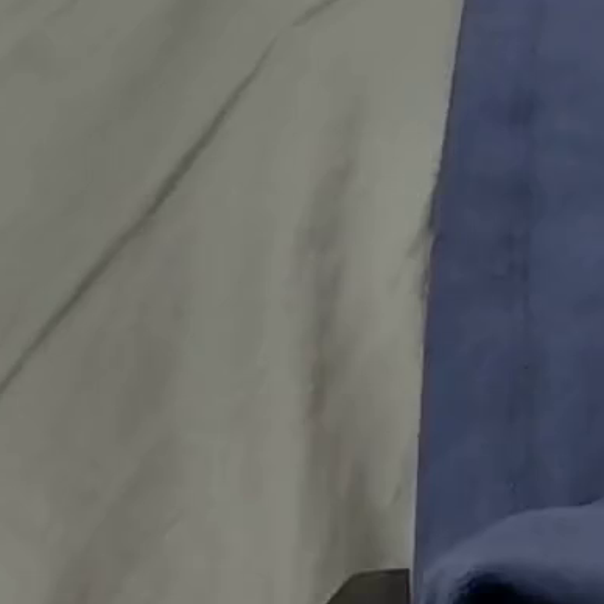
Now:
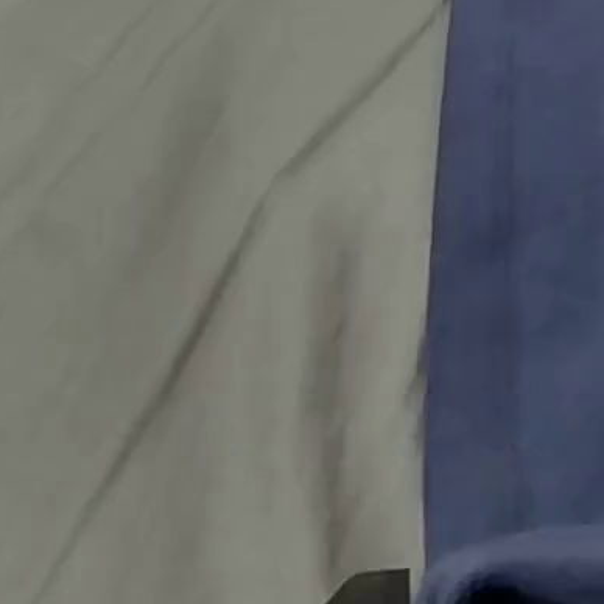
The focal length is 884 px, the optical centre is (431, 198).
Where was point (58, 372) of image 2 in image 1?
[32, 192]
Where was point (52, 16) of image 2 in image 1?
out of view
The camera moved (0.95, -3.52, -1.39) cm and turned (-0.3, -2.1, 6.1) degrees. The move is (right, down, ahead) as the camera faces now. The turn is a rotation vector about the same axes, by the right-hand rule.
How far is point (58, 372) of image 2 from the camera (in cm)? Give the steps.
Same point in image 1: (32, 192)
Lens distortion: too large to triangulate
Depth ~ 19.7 cm
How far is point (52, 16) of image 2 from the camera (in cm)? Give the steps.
Same point in image 1: out of view, so can't triangulate
Depth ~ 28.5 cm
